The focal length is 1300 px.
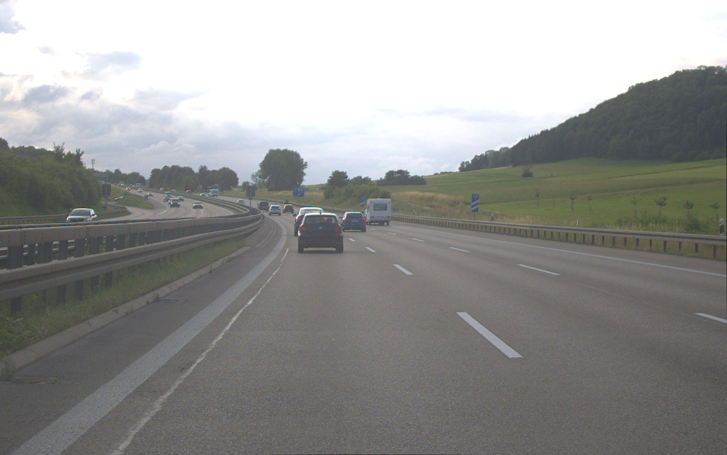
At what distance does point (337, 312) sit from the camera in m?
19.3

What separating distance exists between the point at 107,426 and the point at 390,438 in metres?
2.00

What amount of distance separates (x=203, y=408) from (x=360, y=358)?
3717 mm

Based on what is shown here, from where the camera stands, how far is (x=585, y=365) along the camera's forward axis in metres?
12.7

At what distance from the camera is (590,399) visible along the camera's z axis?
1045 centimetres

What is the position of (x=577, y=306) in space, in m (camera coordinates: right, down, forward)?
(3.45, 1.32, 20.67)

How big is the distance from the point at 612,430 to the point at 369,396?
2.36m

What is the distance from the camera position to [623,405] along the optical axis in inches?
399

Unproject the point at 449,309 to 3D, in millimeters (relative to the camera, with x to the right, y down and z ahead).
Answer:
(1370, 1324, 20055)

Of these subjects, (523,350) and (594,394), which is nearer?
(594,394)

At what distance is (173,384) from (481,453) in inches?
156

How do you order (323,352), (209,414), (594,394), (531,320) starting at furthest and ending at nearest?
1. (531,320)
2. (323,352)
3. (594,394)
4. (209,414)

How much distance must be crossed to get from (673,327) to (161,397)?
886 cm

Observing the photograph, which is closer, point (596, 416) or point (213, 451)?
point (213, 451)

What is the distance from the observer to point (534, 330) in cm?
1656

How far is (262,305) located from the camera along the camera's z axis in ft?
66.2

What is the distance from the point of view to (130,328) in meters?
16.4

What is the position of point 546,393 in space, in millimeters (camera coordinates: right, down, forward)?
(1548, 1411, 10827)

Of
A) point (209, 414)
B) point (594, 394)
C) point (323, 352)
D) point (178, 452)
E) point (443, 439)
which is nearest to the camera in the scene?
point (178, 452)

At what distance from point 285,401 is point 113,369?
2655mm

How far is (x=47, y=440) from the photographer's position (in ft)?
27.9

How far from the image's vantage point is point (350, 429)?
8.99 metres

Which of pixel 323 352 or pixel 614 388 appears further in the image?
pixel 323 352
